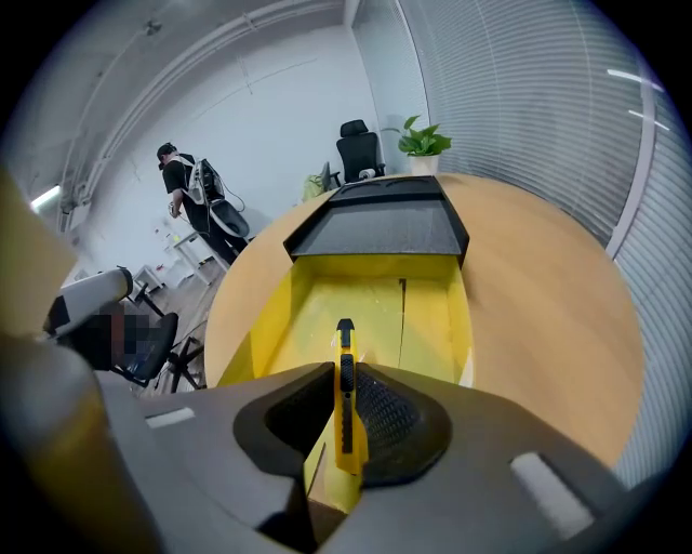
How far away from the viewer does the tray floor located at (x=434, y=315) sit? -> 16.0 centimeters
Pick the farther one: point (x=266, y=351) or point (x=201, y=307). -> point (x=201, y=307)
So how much further back is point (x=473, y=216) than point (x=435, y=200), then? -> 7.0 centimeters
